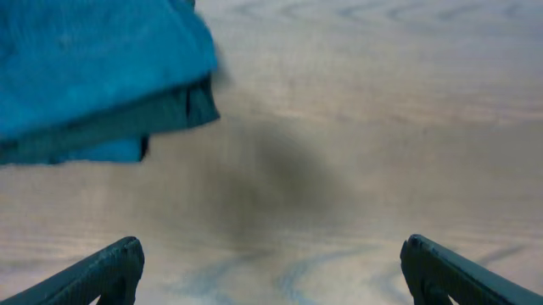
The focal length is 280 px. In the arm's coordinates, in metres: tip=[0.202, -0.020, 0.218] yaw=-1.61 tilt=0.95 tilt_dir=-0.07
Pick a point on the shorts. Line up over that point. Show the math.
Shorts: pixel (94, 59)
Where the gripper would land: (261, 285)
Error right in the image ≈ -0.200 m
Error up in the image ≈ 0.225 m
Image right, in the arm's axes = (cos(yaw), sin(yaw)) = (cos(-1.61), sin(-1.61)) = (-0.039, -0.999)
Image up, in the arm's axes = (-sin(yaw), cos(yaw)) = (0.999, -0.039)
Move = error right × image right + error up × image up = -0.200 × (-0.039, -0.999) + 0.225 × (0.999, -0.039) = (0.233, 0.191) m
Target = tip + move = (0.202, -0.020) + (0.233, 0.191) = (0.435, 0.171) m
Distance to move = √(0.233² + 0.191²) = 0.301 m
Lined up already (within 0.02 m)? 0.301 ≥ 0.02, so no
